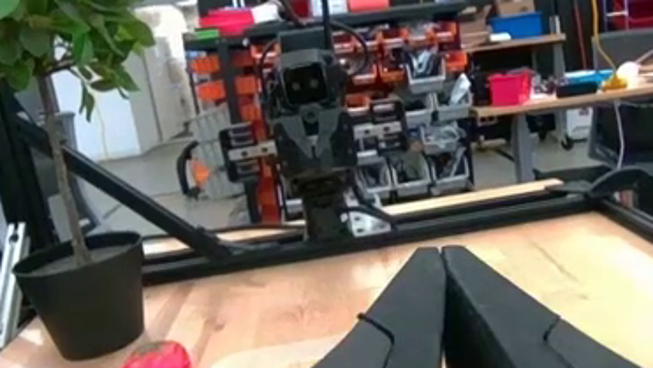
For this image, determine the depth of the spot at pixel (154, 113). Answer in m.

It's about 5.286 meters away.

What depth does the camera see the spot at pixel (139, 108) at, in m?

Its depth is about 5.270 meters.

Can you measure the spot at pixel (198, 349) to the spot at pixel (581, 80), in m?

Estimated: 2.240 meters.

